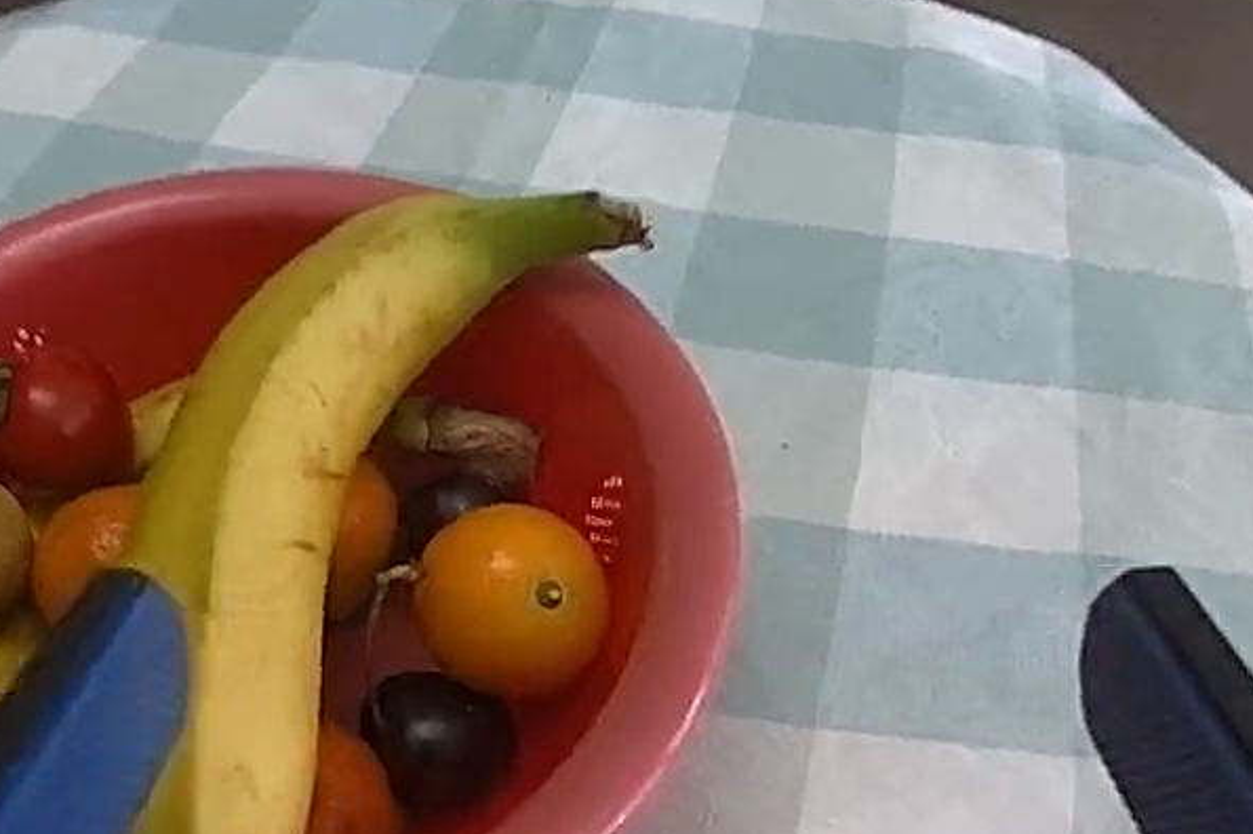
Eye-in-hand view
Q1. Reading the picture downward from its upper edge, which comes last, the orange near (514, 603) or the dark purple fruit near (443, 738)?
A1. The dark purple fruit.

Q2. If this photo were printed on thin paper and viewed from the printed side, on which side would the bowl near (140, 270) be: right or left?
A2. Left.

